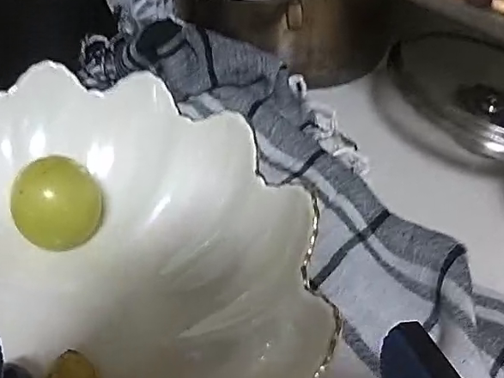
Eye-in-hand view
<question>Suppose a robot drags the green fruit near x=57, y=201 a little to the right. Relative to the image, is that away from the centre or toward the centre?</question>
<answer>toward the centre</answer>
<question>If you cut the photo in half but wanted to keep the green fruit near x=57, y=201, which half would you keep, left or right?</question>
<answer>left</answer>
